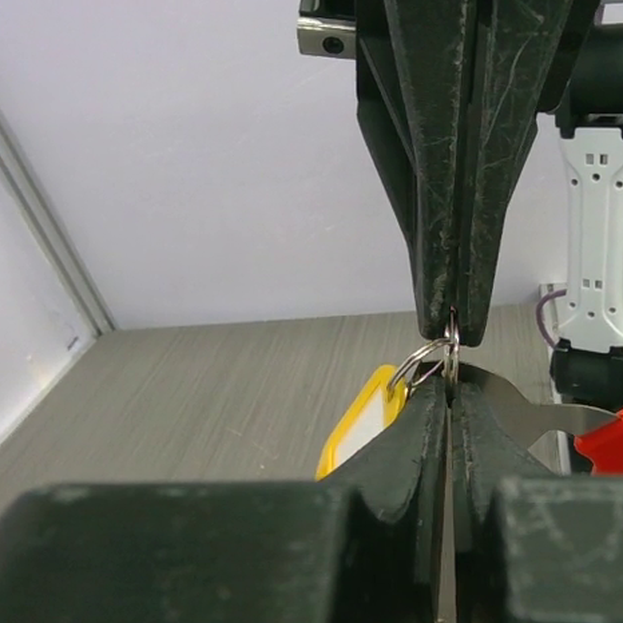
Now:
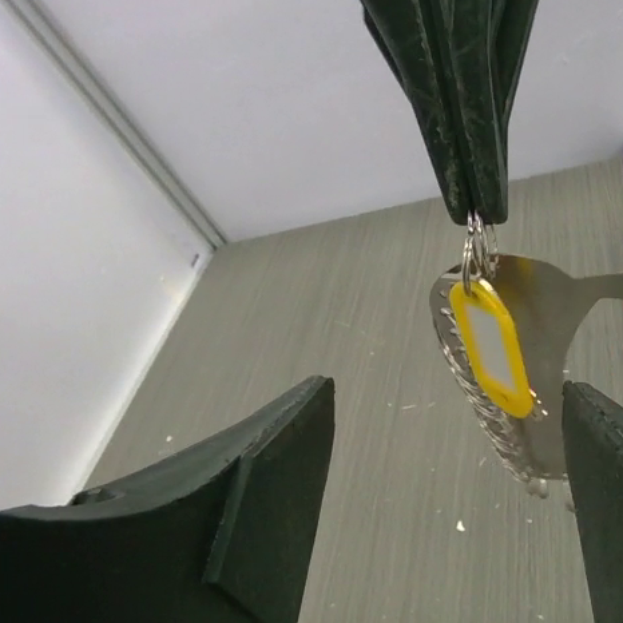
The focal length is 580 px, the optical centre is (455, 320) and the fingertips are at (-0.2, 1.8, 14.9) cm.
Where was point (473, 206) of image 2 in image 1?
[455, 321]
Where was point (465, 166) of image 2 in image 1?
[458, 278]
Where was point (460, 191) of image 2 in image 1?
[444, 302]
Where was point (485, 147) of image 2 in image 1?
[486, 264]
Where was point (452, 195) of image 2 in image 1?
[434, 305]
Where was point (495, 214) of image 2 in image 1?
[475, 335]
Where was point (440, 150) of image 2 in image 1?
[437, 255]
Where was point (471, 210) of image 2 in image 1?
[449, 325]
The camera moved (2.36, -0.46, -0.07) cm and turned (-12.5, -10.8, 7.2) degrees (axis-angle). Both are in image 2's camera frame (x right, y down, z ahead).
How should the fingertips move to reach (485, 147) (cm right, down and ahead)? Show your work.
In image 1: (486, 264)
Lens distortion: small
With the camera's turn undone = (486, 264) rotated by (12.5, 10.8, -7.2) degrees = (586, 117)
Shift in x = 586 - 485 = 101 px
Pixels from centre = 586 - 455 = 131 px
Depth = (focal length * move right - pixels from centre * move ahead) / shift = (580 * 2.36 - 131 * (-0.07)) / 101 = (1368.8 - (-9.17)) / 101 = 1377.97 / 101 = 13.6 cm
Right of the camera = (x - centre x) * depth / focal length = (485 - 455) * 13.6 / 580 = 0.7 cm
Down from the camera = (y - centre y) * depth / focal length = (147 - 320) * 13.6 / 580 = -4.1 cm
From the fingertips = (right, down, depth) - fingertips = (0.7, -4.1, 13.6) - (-0.2, 1.8, 14.9) = (0.9, -5.9, -1.3) cm
Between the fingers? no
